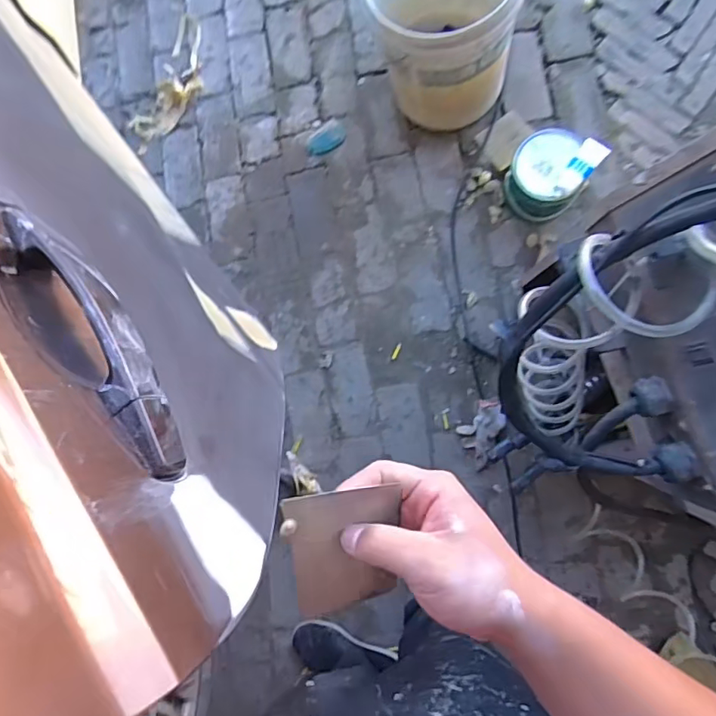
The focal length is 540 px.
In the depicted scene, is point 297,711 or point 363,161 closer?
point 297,711

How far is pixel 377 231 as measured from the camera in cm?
133.1

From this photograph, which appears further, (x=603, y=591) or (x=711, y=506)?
(x=603, y=591)

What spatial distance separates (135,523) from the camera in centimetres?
28.7

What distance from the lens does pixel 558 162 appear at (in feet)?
3.553

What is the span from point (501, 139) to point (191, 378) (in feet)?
3.493

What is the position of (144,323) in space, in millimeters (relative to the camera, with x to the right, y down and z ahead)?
(-176, -28, 442)

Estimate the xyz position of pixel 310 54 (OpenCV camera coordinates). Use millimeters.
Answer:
(-122, -774, 1364)

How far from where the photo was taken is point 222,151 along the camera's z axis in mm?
1404

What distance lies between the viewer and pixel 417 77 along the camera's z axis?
3.577 ft

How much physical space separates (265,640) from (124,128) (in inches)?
54.45

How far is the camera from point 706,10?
1.164 metres

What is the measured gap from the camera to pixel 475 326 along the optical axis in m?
1.275

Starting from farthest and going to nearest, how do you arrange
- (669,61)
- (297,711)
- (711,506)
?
(669,61) → (297,711) → (711,506)

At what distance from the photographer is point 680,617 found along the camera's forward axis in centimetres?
118.4

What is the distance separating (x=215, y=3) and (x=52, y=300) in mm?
1378

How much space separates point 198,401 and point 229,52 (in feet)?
4.241

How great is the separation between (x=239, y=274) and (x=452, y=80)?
0.680 metres

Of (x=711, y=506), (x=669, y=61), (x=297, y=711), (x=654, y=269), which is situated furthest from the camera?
(x=669, y=61)

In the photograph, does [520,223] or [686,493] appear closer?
[686,493]

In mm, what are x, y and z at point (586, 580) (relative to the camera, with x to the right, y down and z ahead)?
(518, 504, 1216)

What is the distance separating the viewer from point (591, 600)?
4.018ft

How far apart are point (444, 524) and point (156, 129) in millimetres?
1454
